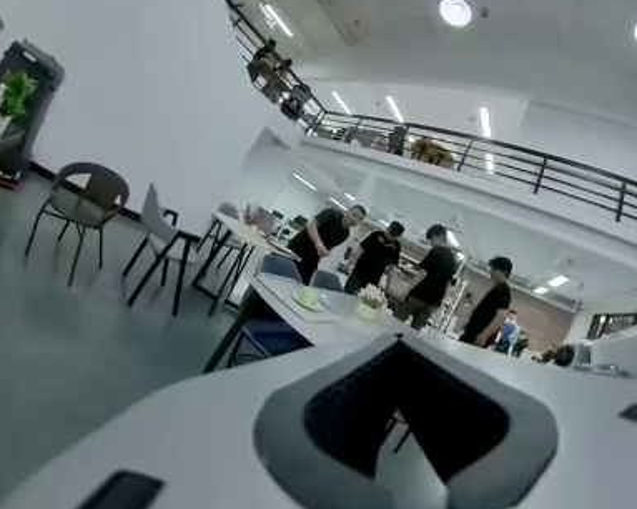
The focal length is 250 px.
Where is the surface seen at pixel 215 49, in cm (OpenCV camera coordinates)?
(-142.7, -237.8, 252.0)

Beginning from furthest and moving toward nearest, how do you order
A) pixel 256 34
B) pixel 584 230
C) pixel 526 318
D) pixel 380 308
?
pixel 526 318
pixel 256 34
pixel 584 230
pixel 380 308

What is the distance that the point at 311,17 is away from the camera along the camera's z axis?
441.6 centimetres

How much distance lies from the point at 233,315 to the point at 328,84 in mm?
5936

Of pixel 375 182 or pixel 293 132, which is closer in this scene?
pixel 375 182

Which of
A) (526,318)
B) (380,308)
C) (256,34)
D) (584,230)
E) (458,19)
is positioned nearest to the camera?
(380,308)

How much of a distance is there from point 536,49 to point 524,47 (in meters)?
0.204

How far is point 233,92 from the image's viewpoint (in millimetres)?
3019

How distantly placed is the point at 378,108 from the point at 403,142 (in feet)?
6.176

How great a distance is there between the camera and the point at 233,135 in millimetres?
3374

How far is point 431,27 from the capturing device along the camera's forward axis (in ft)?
10.622

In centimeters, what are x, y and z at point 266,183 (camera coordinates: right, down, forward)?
(-122.6, -159.0, 580.8)

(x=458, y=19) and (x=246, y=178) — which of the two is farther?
(x=246, y=178)

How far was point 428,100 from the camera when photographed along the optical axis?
4312 mm

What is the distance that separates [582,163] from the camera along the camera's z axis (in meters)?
2.158

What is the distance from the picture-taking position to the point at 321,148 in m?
5.231

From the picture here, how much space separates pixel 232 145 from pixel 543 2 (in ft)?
16.766

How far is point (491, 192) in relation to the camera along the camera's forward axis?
2.812m

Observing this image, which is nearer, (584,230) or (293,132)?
(584,230)

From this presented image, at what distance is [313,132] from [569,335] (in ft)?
26.534

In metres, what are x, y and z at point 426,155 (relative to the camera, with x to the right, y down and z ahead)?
(1.812, -1.717, 3.828)

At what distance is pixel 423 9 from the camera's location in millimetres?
2981

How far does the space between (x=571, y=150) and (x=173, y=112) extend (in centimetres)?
555.5
